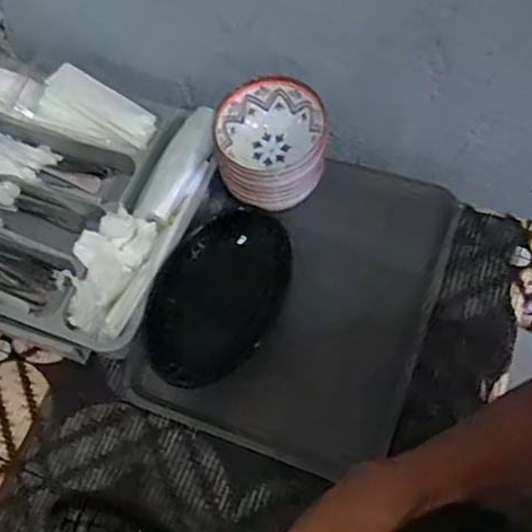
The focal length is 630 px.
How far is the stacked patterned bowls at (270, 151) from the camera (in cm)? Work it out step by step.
Opposite edges: (270, 75), (270, 211)
Real span ≈ 15.4 cm
Span in the image = 211 - 75 = 136 px
Depth = focal length · real span / span in the image = 630 · 15.4 / 136 = 71.3 cm
